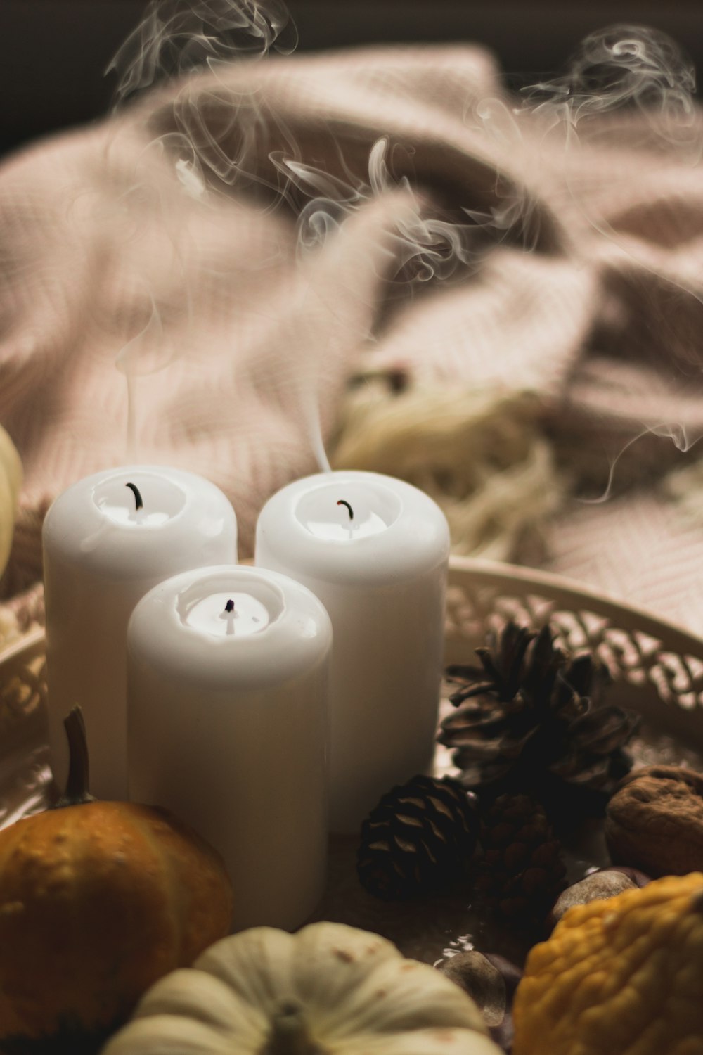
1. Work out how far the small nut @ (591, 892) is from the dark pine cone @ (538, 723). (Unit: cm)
6.7 centimetres.
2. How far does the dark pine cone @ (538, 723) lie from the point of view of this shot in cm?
54.5 centimetres.
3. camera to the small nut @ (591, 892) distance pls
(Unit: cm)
49.3 centimetres.
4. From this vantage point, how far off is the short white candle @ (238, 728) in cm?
47.6 centimetres.
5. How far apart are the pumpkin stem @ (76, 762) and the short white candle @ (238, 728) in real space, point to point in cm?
4.5 centimetres.
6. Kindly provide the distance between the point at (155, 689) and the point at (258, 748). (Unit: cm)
3.3 centimetres.
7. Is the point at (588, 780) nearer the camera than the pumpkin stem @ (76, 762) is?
Nope.
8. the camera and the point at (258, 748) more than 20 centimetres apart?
Yep.
